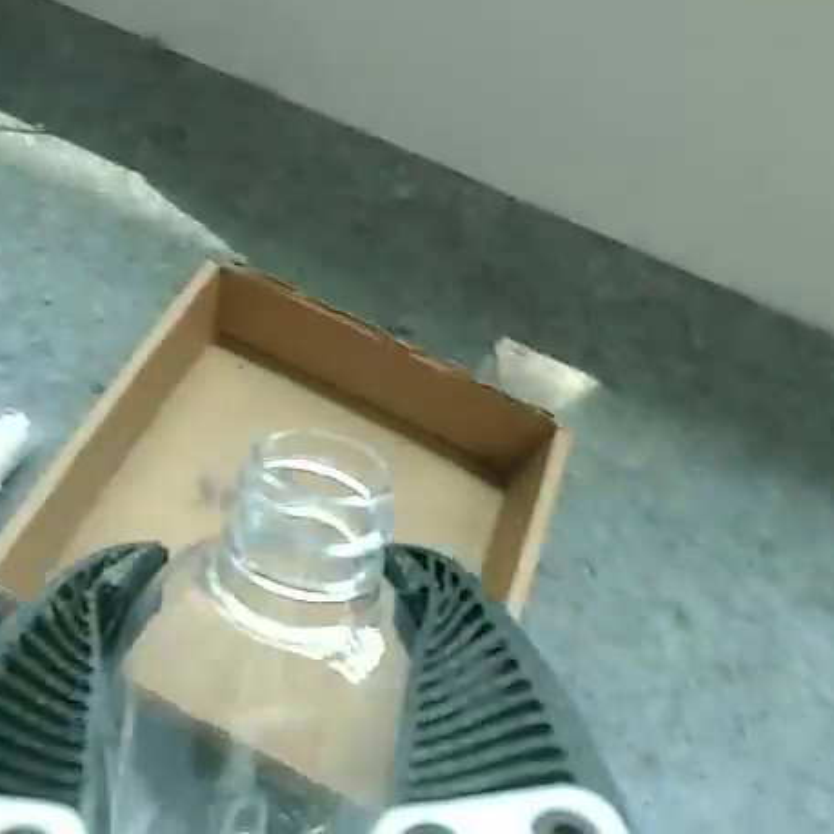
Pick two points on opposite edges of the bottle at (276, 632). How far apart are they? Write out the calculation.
True span ≈ 3.5 cm
Edges: (124, 632), (395, 632)
Apparent span = 395 - 124 = 271 px
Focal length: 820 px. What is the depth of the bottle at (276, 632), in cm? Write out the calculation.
Distance = focal length × true span / apparent span = 820 × 3.5 / 271 = 10.6 cm
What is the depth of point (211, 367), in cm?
34.3
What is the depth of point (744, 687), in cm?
30.4
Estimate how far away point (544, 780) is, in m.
0.078
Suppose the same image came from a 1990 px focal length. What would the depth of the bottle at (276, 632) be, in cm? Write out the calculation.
Distance = focal length × true span / apparent span = 1990 × 3.5 / 271 = 25.7 cm
